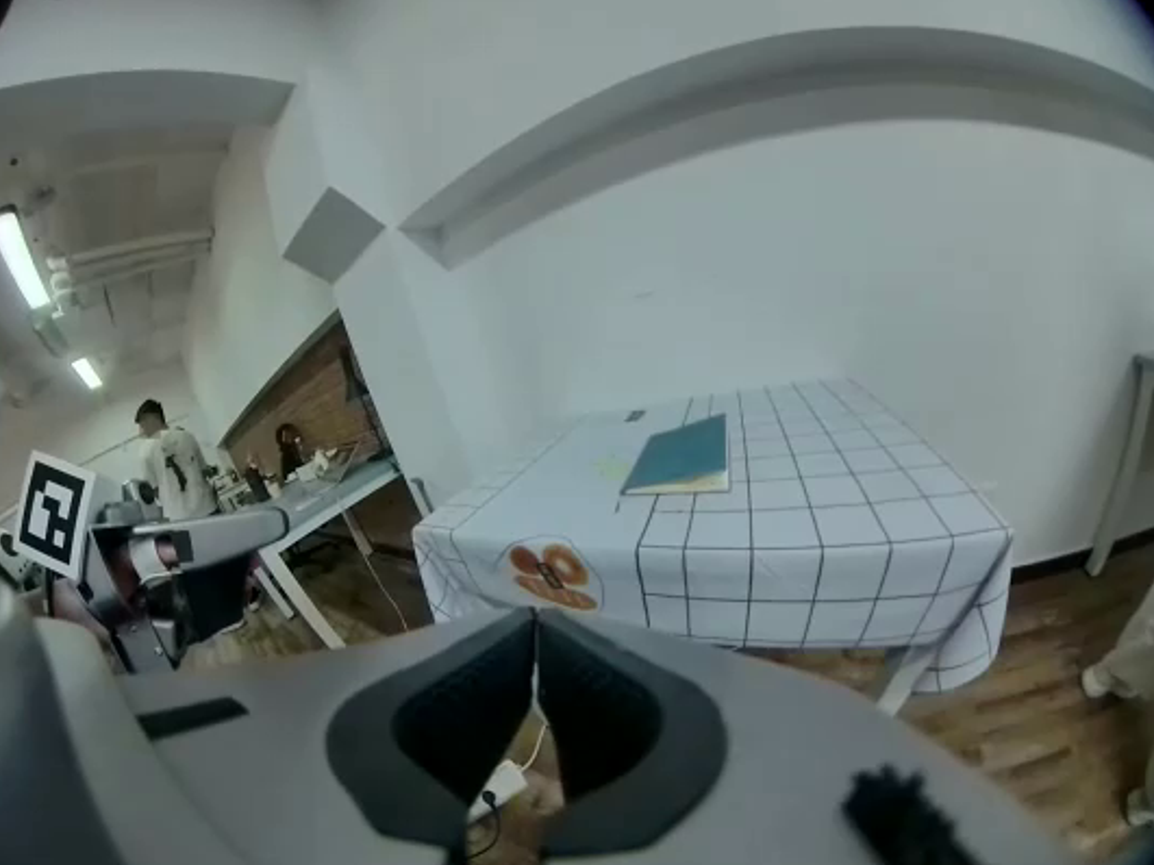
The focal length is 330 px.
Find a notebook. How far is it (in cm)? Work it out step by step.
Location: (681, 455)
Edge pixels: (638, 456), (727, 453)
Apparent span = √((727 - 638)² + (456 - 453)²) = 89 px
Physical span ≈ 14.0 cm
Distance = focal length · physical span / apparent span = 330 · 14.0 / 89 = 51.9 cm
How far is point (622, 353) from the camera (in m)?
0.825
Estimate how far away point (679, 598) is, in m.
0.328
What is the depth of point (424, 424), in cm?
103.5
